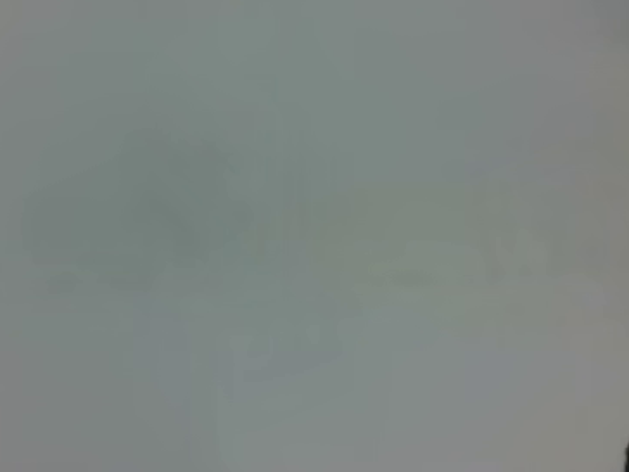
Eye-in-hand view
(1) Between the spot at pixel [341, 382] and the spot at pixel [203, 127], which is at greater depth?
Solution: the spot at pixel [203, 127]
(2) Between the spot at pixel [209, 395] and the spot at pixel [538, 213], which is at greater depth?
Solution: the spot at pixel [538, 213]
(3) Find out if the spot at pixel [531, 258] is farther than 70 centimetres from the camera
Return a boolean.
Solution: false
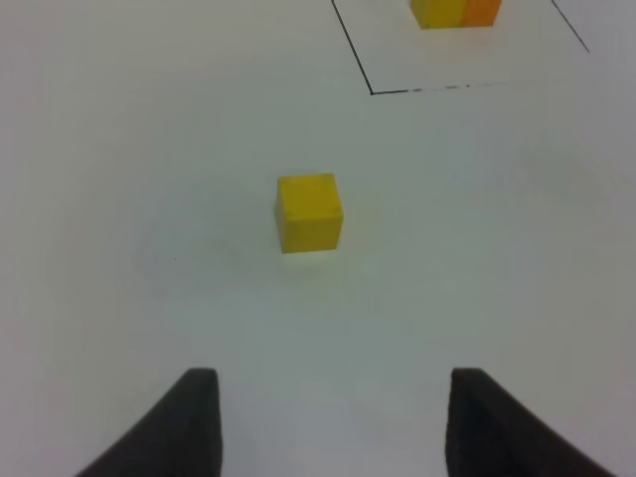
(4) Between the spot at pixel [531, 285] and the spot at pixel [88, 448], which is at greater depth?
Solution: the spot at pixel [531, 285]
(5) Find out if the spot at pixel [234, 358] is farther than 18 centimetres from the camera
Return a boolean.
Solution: true
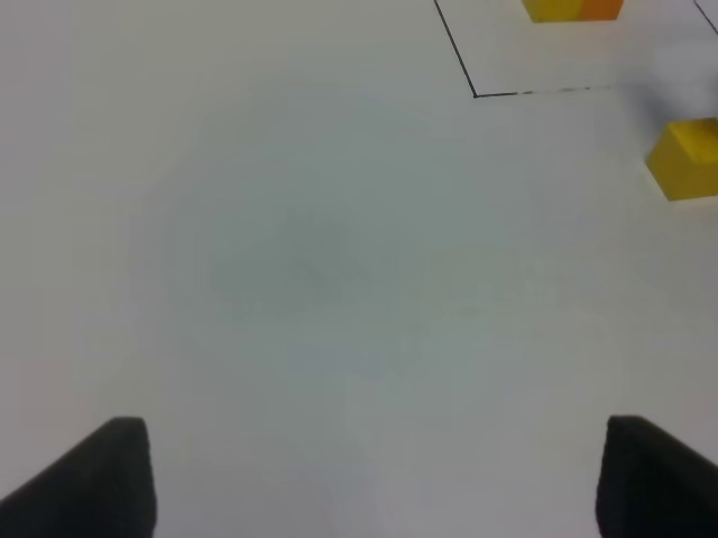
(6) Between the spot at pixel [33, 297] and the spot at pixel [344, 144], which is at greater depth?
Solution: the spot at pixel [344, 144]
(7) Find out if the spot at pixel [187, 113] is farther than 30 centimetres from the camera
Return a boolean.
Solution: true
